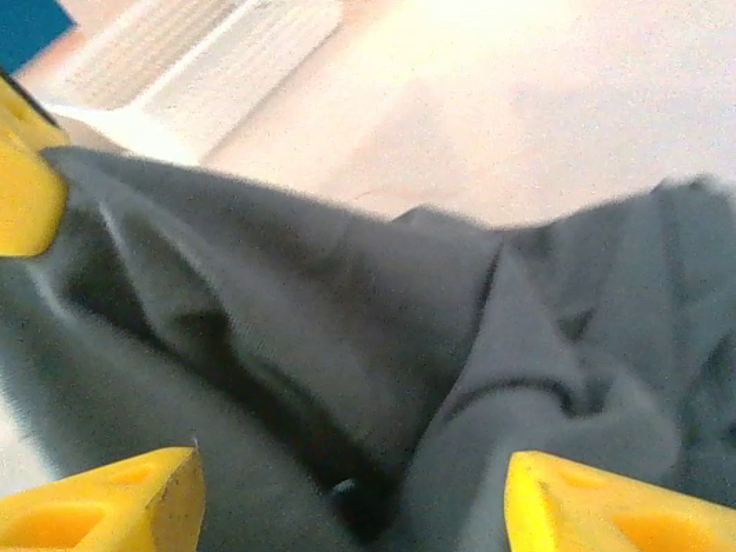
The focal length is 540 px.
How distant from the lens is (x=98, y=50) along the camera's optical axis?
2.148 feet

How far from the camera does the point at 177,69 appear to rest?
1.614 feet

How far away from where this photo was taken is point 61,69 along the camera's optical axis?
637 mm

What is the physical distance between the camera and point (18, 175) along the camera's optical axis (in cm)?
9.3

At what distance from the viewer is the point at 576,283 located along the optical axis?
28.2cm

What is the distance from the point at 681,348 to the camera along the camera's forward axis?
0.740 ft

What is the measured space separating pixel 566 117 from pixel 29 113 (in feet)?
1.227

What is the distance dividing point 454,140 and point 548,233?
154 millimetres

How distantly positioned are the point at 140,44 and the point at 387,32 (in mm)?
327

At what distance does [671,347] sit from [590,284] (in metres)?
0.056

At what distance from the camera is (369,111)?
518 millimetres

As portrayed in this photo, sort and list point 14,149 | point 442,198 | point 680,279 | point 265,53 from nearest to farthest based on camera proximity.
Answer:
1. point 14,149
2. point 680,279
3. point 442,198
4. point 265,53

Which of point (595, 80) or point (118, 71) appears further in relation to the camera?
point (118, 71)

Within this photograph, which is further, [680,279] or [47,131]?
[680,279]

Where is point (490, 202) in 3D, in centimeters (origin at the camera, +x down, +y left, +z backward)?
(-5.2, -8.6, -38.4)

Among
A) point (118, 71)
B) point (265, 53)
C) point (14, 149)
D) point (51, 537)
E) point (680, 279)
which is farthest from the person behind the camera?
point (118, 71)

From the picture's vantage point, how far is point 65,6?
25.29 inches

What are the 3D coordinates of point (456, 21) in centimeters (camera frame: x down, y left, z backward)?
(-26.1, -9.0, -56.0)

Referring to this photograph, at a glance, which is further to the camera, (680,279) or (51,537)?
(680,279)

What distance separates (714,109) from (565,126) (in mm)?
92

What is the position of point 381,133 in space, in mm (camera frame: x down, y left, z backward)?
(-128, -12, -488)

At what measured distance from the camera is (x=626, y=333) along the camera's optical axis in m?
0.235

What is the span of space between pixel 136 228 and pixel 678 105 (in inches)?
15.18
